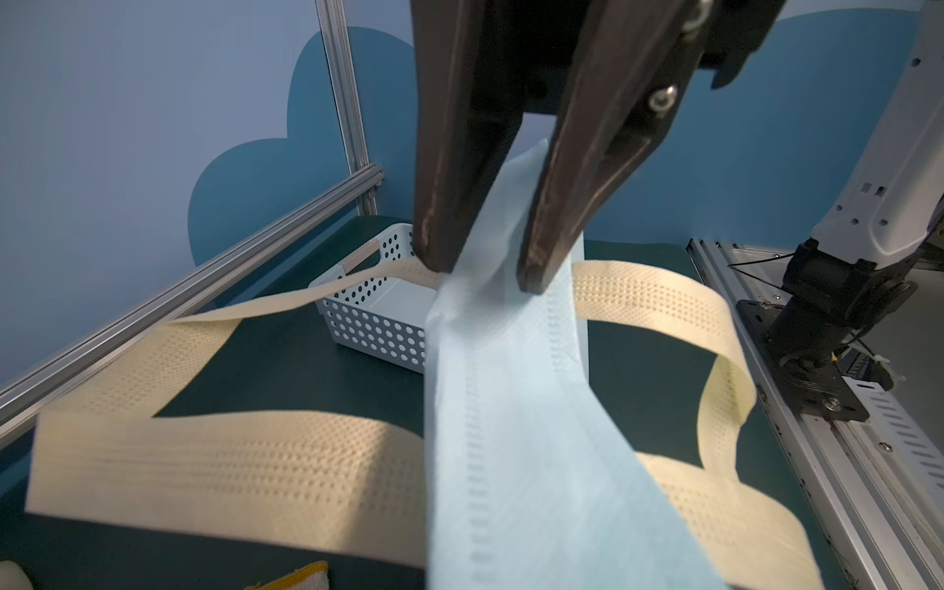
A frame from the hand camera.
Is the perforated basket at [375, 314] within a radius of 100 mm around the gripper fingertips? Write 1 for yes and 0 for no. 0
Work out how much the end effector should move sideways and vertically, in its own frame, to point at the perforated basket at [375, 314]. 100 mm to the left / 73 mm down
